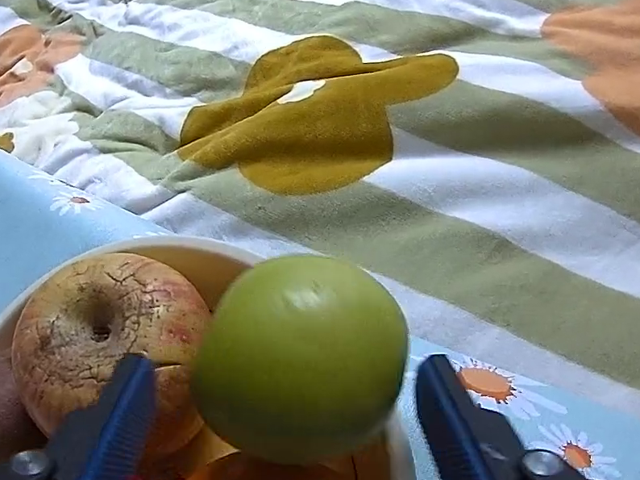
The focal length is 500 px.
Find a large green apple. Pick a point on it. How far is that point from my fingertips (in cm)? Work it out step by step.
Where the fingertips would meet: pixel (285, 375), depth ≈ 12.9 cm
Large green apple: pixel (300, 366), depth ≈ 10.3 cm
Forward = object depth - fingertip depth = 10.3 - 12.9 = -2.6 cm
Right of the fingertips ≈ 0.3 cm
Down from the fingertips ≈ -0.9 cm
Straight-line distance = sqrt(forward^2 + right^2 + down^2) = sqrt((-2.6)^2 + 0.3^2 + (-0.9)^2) = 2.8 cm
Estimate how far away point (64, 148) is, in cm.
60.2
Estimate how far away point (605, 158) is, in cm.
37.1
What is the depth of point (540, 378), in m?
0.31
